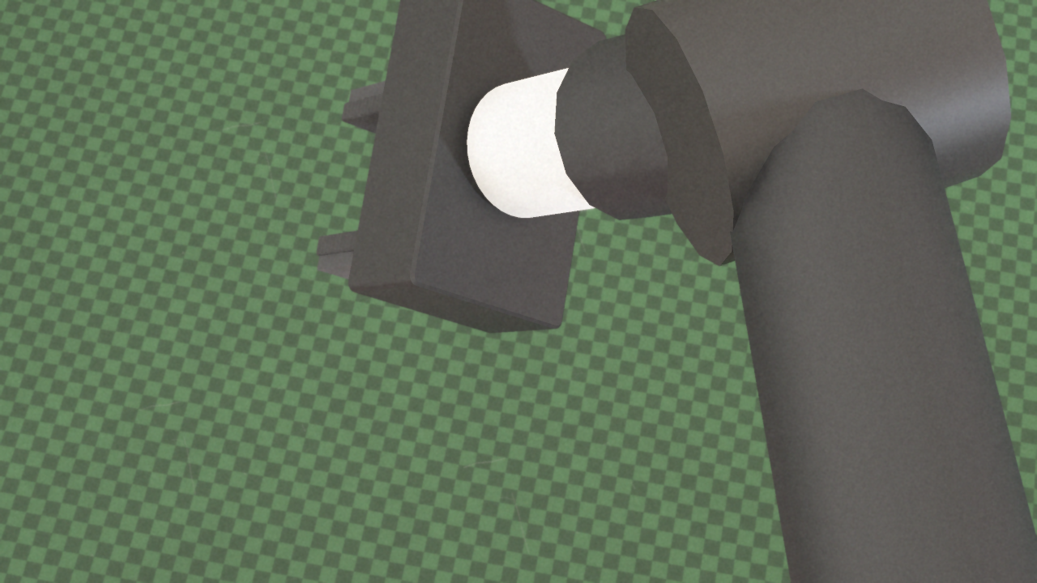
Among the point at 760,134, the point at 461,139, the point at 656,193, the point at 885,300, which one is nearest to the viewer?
the point at 885,300

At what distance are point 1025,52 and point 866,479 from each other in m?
1.653

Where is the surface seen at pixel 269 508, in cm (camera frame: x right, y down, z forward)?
(-24.4, 21.2, 166.0)

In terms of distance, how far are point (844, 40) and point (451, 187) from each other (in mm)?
149

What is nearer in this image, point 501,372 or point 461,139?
point 461,139

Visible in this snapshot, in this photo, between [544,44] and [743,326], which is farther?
[743,326]

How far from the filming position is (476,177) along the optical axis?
507 mm

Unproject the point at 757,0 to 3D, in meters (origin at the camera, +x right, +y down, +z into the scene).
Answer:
(0.057, -0.069, 0.404)

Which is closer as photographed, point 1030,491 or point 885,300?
point 885,300

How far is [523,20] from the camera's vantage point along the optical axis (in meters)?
0.528

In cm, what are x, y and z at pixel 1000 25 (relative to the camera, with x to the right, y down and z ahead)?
(54.2, -29.9, 190.7)

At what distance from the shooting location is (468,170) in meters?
0.511

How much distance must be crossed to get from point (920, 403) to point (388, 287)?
0.201m

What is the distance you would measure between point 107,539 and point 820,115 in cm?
136.7

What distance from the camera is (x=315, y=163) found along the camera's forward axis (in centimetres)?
182.7

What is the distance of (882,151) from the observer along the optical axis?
387 mm

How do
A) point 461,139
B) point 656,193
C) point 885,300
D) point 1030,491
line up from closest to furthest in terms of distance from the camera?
point 885,300
point 656,193
point 461,139
point 1030,491

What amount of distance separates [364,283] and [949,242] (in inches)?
7.70

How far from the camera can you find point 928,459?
0.343 m

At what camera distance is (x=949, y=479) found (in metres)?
0.340

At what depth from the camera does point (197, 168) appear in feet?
5.984

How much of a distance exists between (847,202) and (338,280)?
141.3 cm

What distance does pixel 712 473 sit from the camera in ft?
5.501
